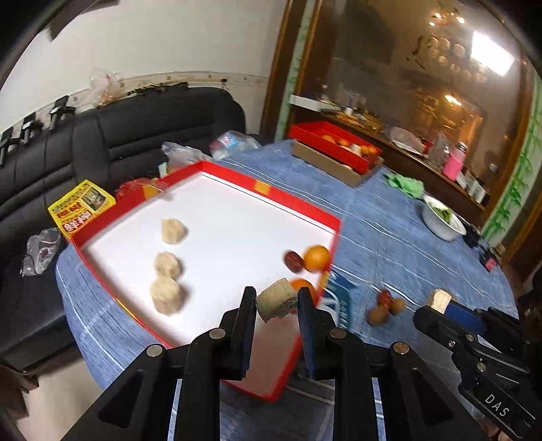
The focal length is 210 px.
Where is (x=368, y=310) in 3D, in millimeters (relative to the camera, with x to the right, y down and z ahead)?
(115, 84, 223)

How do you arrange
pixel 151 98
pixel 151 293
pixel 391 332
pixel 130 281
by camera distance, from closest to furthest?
pixel 151 293 → pixel 130 281 → pixel 391 332 → pixel 151 98

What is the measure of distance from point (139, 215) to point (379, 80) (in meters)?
1.308

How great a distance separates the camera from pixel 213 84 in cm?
107.9

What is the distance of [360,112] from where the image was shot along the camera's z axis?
94.3cm

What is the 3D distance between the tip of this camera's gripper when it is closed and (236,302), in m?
0.078

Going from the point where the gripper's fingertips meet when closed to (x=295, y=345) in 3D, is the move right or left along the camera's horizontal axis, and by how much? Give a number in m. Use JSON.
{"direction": "right", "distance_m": 0.021}

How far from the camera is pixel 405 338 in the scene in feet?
0.653

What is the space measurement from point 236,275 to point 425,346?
0.259 metres

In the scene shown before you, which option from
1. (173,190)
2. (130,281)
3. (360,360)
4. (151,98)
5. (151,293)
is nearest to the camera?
(360,360)

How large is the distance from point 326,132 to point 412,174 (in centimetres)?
45.5

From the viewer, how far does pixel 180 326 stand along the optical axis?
0.162m

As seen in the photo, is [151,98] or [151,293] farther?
[151,98]

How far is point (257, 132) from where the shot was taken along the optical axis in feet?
4.964

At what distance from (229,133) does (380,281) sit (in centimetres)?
97.4

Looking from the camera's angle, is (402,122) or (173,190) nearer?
(173,190)

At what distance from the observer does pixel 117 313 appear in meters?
0.149

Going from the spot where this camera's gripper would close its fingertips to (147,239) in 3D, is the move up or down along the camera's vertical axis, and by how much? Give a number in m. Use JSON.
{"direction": "up", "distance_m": 0.037}

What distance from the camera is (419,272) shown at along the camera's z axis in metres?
0.292

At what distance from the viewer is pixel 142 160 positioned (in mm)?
832

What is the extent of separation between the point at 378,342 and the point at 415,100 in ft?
3.869

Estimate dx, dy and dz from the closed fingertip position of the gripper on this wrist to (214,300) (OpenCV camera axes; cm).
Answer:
(-5.6, 2.3, 5.9)

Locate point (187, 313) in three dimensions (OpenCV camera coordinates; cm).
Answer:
(-7.8, 6.7, 17.3)

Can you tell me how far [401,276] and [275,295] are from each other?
262 millimetres

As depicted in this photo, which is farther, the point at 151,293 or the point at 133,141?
the point at 133,141

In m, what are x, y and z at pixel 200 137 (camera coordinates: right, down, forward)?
(-0.413, -0.593, 1.047)

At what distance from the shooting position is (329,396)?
0.146 metres
